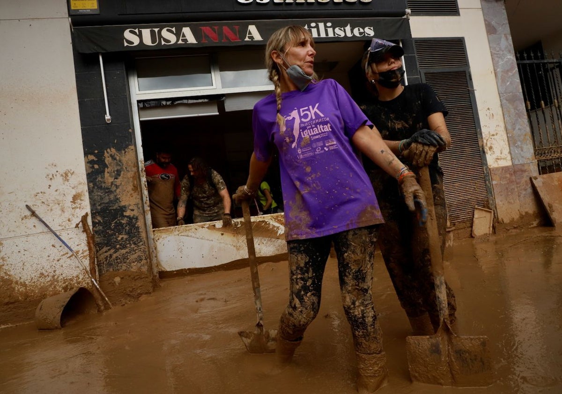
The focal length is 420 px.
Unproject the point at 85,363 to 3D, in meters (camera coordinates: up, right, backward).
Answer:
(-1.20, -1.40, -3.01)

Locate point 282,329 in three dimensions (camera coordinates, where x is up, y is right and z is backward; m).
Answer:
(-0.73, 0.01, -2.31)

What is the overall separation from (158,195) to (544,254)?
5.04 meters

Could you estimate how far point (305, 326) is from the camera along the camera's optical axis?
2.21 meters

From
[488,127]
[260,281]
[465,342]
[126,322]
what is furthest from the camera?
[488,127]

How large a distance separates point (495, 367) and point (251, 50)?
526 cm

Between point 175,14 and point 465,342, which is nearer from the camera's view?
point 465,342

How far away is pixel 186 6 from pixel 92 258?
3414 mm

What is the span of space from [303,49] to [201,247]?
149 inches

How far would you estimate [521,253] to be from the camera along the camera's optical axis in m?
4.79

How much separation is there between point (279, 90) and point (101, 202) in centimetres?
368

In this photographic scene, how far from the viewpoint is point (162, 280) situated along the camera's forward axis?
5375mm

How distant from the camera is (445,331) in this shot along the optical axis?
80.5 inches

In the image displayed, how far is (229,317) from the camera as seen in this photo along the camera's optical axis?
371cm

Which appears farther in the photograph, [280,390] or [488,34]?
[488,34]

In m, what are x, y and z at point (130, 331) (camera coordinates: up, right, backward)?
(-1.20, -1.34, -3.72)

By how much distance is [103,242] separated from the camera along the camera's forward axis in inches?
199

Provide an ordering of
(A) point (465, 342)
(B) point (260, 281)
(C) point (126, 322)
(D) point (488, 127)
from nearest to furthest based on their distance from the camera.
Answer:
(A) point (465, 342) → (C) point (126, 322) → (B) point (260, 281) → (D) point (488, 127)

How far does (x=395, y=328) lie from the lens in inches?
114

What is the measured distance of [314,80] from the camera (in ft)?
7.50

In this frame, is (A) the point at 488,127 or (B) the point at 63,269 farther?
(A) the point at 488,127

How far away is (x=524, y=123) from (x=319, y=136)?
6.05 m

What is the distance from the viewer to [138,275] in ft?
16.5
